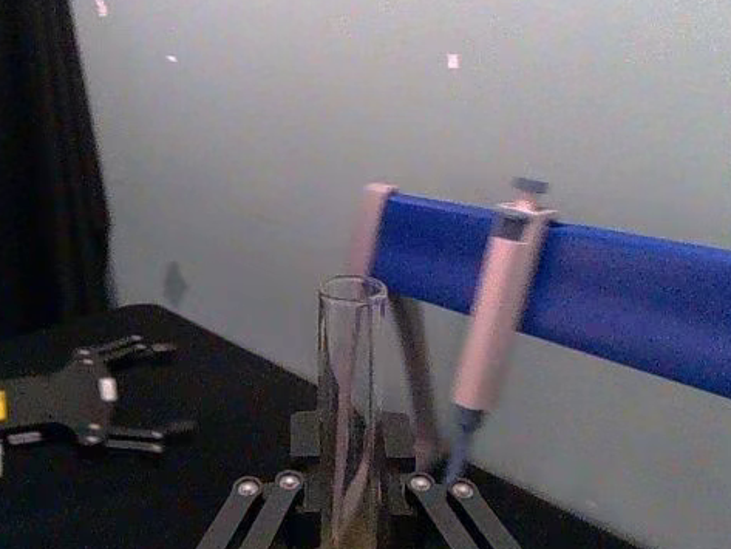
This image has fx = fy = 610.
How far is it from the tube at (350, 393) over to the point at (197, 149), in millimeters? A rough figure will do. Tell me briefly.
It's about 693 millimeters.

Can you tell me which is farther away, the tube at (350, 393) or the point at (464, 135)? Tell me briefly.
It would be the point at (464, 135).

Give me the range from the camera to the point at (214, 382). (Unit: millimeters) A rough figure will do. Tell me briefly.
That's 714 millimeters.

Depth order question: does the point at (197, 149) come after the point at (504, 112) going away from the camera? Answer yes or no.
yes

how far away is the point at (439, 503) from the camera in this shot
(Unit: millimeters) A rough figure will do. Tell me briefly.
Estimated at 133 millimeters.

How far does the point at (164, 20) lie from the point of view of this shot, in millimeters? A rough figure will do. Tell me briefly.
Maybe 749 millimeters.

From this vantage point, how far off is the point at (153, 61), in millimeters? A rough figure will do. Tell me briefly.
Looks like 788 millimeters.

